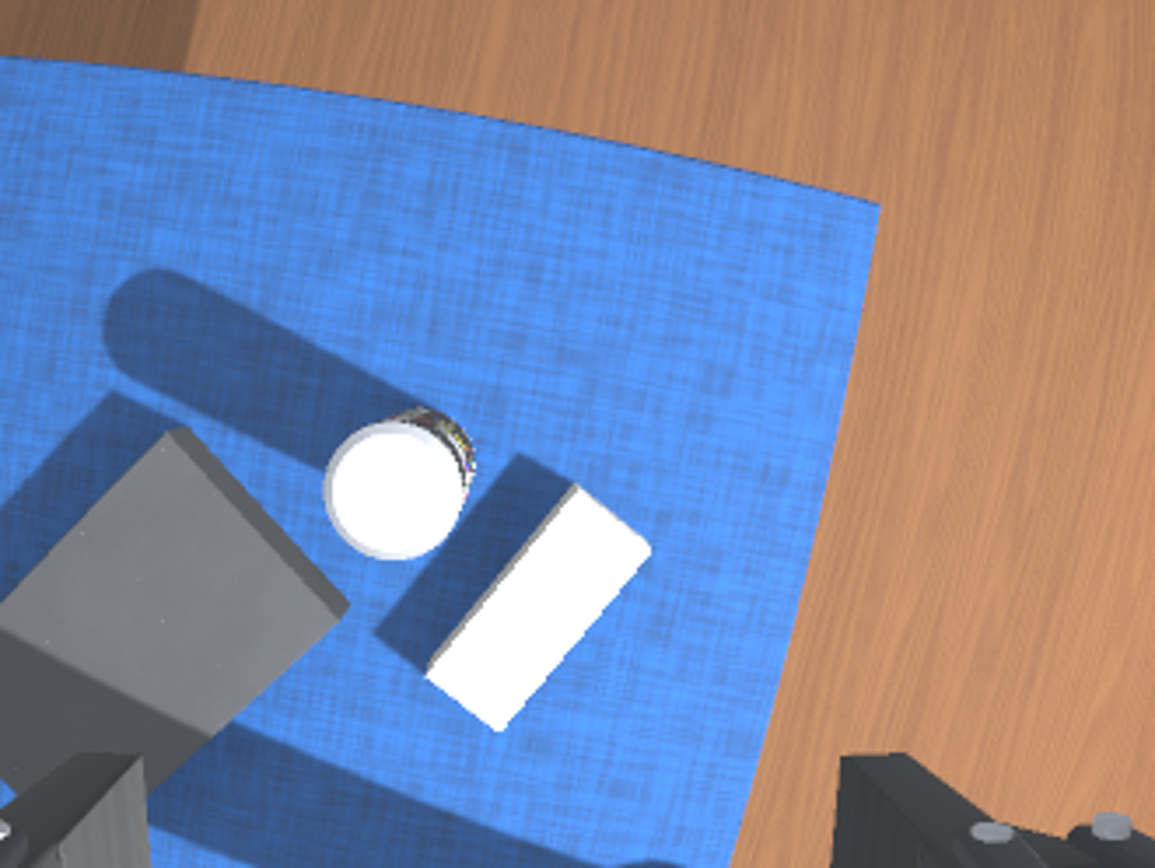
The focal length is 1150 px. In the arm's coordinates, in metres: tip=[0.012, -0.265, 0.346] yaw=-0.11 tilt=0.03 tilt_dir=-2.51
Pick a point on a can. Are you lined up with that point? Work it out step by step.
Can: pixel (400, 484)
Spot straight below the gripper: (512, 487)
Error right in the picture ≈ -0.041 m
Error up in the picture ≈ 0.016 m
Picture right, in the arm's axes = (cos(yaw), sin(yaw)) = (cos(-0.11), sin(-0.11)) = (0.994, -0.110)
Picture up, in the arm's axes = (-sin(yaw), cos(yaw)) = (0.110, 0.994)
Move = error right · picture right + error up · picture up = -0.041 · (0.994, -0.110) + 0.016 · (0.110, 0.994) = (-0.039, 0.020) m
New position = tip + move = (0.012, -0.265) + (-0.039, 0.020) = (-0.027, -0.245) m
Distance to move = √((-0.039)² + 0.020²) = 0.044 m
Lined up (within 0.02 m)? 0.044 ≥ 0.02, so no
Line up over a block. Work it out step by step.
Block: pixel (537, 607)
Spot straight below the gripper: (512, 487)
Error right in the picture ≈ 0.012 m
Error up in the picture ≈ -0.053 m
Picture right, in the arm's axes = (cos(yaw), sin(yaw)) = (cos(-0.11), sin(-0.11)) = (0.994, -0.110)
Picture up, in the arm's axes = (-sin(yaw), cos(yaw)) = (0.110, 0.994)
Move = error right · picture right + error up · picture up = 0.012 · (0.994, -0.110) + (-0.053) · (0.110, 0.994) = (0.006, -0.054) m
New position = tip + move = (0.012, -0.265) + (0.006, -0.054) = (0.018, -0.319) m
Distance to move = √(0.006² + (-0.054)²) = 0.054 m
Already lined up (within 0.02 m)? 0.054 ≥ 0.02, so no
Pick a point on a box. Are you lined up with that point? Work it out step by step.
Box: pixel (138, 624)
Spot straight below the gripper: (512, 487)
Error right in the picture ≈ -0.180 m
Error up in the picture ≈ -0.062 m
Picture right, in the arm's axes = (cos(yaw), sin(yaw)) = (cos(-0.11), sin(-0.11)) = (0.994, -0.110)
Picture up, in the arm's axes = (-sin(yaw), cos(yaw)) = (0.110, 0.994)
Move = error right · picture right + error up · picture up = -0.180 · (0.994, -0.110) + (-0.062) · (0.110, 0.994) = (-0.186, -0.042) m
New position = tip + move = (0.012, -0.265) + (-0.186, -0.042) = (-0.174, -0.307) m
Distance to move = √((-0.186)² + (-0.042)²) = 0.191 m
Lined up (within 0.02 m)? 0.191 ≥ 0.02, so no
